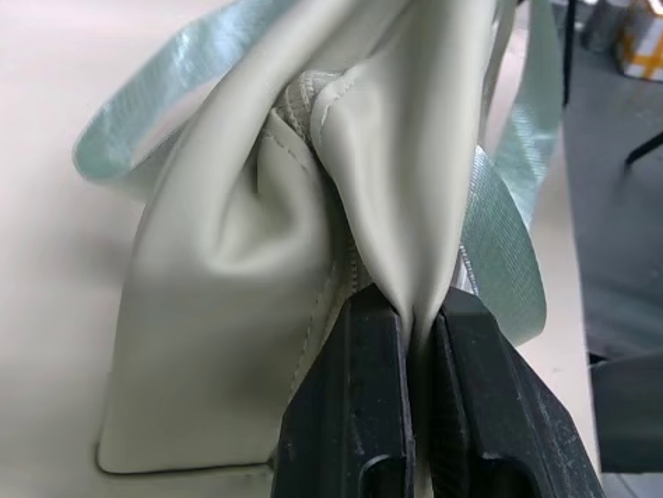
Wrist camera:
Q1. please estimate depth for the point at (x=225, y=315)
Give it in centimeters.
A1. ~9.8 centimeters.

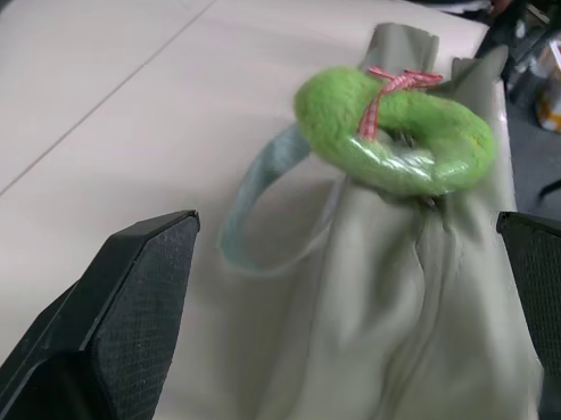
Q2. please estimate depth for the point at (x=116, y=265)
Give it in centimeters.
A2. ~7.1 centimeters.

